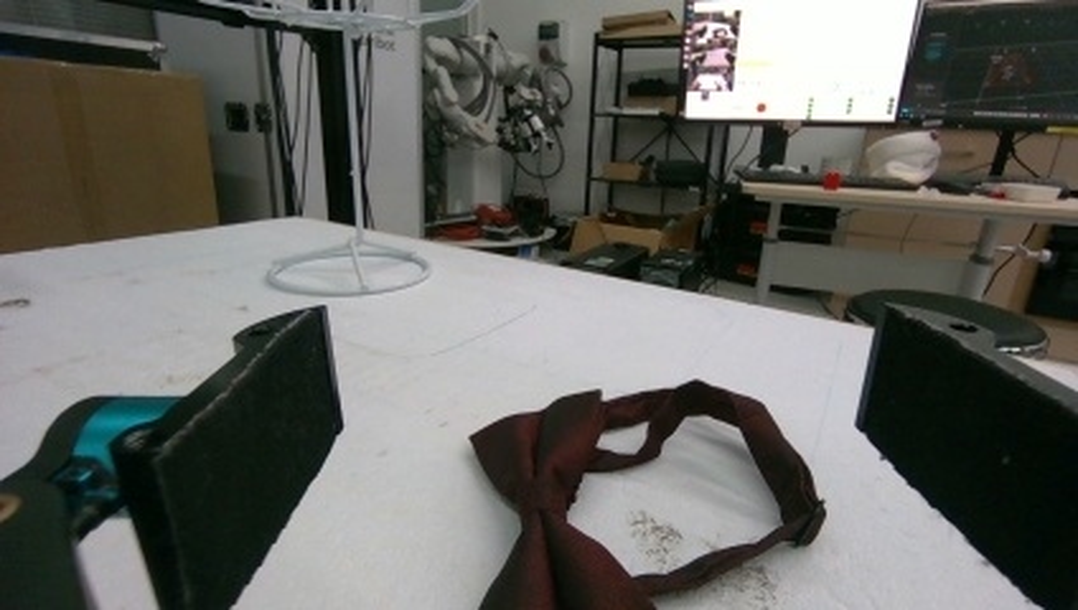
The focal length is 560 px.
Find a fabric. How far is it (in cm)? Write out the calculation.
Position in the image: (537, 451)
Endpoints: (518, 509), (811, 480)
Apparent size = sqrt((811 - 518)^2 + (509 - 480)^2) = 294 px
Actual size ≈ 10.3 cm
Depth = focal length * actual size / apparent size = 560 * 10.3 / 294 = 19.6 cm
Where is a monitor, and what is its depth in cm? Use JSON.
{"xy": [786, 59], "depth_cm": 158.2}
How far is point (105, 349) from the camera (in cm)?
31.9
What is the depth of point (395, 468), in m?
0.22
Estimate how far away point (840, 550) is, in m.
0.18
